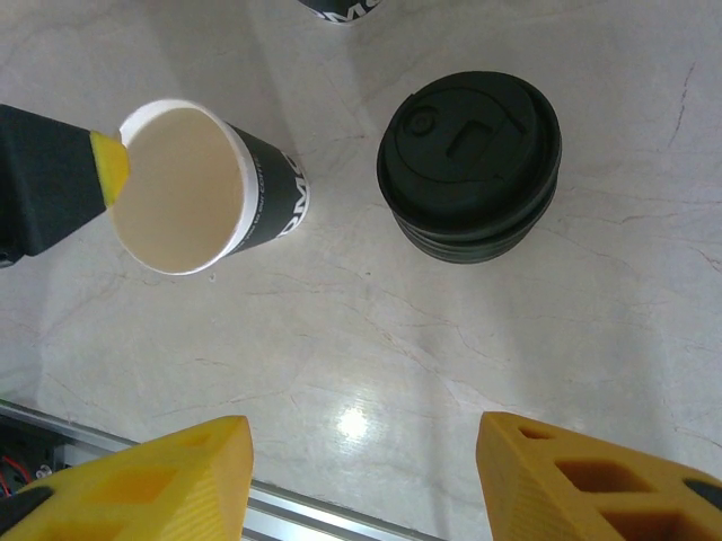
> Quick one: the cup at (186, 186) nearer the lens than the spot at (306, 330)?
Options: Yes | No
Yes
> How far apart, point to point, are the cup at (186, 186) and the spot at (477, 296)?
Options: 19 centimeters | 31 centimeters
19 centimeters
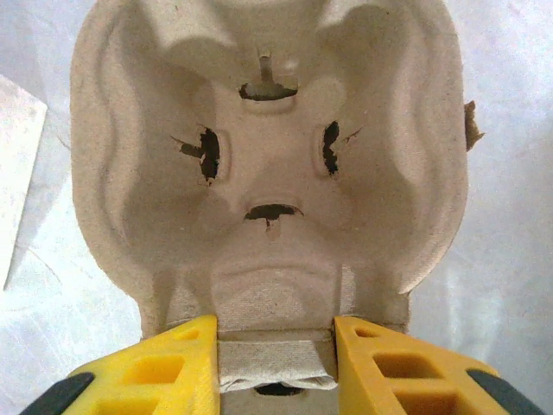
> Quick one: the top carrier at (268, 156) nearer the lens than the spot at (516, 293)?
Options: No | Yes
Yes
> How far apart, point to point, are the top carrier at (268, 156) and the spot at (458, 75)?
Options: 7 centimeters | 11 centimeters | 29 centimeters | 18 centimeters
7 centimeters
